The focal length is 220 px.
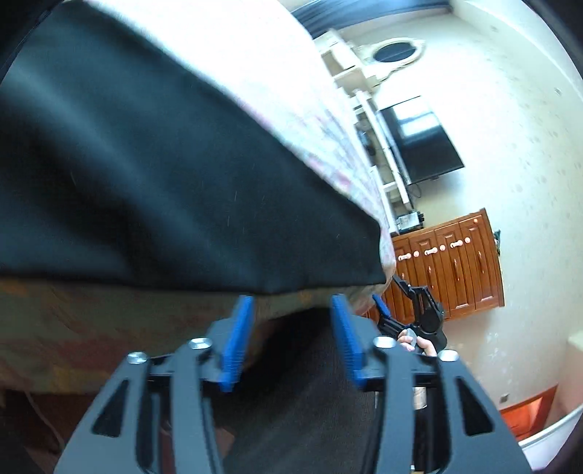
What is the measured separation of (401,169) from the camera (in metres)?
1.524

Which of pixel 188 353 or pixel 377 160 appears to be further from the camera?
pixel 377 160

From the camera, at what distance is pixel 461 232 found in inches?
43.25

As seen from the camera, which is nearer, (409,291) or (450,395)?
(450,395)

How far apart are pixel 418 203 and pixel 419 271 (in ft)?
2.267

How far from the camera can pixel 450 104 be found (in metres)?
1.447

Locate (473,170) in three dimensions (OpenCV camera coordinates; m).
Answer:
(1.536, -0.618, 1.346)

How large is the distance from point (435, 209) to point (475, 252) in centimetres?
60.6

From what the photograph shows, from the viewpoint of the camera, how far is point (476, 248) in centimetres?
103.8

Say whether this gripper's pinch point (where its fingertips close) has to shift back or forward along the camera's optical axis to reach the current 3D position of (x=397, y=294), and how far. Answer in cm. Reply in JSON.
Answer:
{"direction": "forward", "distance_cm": 109.6}

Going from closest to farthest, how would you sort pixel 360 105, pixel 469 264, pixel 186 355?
1. pixel 186 355
2. pixel 469 264
3. pixel 360 105

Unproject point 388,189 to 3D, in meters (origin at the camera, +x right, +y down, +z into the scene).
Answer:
(0.711, -0.391, 1.494)

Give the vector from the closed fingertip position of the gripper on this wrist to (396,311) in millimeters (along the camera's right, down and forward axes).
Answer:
(640, 382, 1088)

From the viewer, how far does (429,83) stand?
5.155 ft

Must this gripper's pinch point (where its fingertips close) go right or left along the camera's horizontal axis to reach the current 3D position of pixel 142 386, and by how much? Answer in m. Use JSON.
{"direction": "left", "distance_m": 0.048}

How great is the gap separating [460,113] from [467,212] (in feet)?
3.320

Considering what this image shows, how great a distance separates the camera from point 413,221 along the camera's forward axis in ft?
4.744

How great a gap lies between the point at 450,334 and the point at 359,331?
6.516 feet

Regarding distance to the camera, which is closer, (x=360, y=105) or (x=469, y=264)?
(x=469, y=264)

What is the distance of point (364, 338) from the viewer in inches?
3.28

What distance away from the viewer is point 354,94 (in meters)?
1.930

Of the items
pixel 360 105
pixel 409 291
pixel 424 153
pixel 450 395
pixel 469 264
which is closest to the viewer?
pixel 450 395

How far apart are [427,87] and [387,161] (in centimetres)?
115.4

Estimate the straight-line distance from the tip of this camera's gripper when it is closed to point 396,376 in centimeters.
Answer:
8.1

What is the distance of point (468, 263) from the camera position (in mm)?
1072

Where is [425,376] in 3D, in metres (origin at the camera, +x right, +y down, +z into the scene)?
(0.050, 0.050, 0.062)

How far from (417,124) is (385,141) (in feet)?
1.187
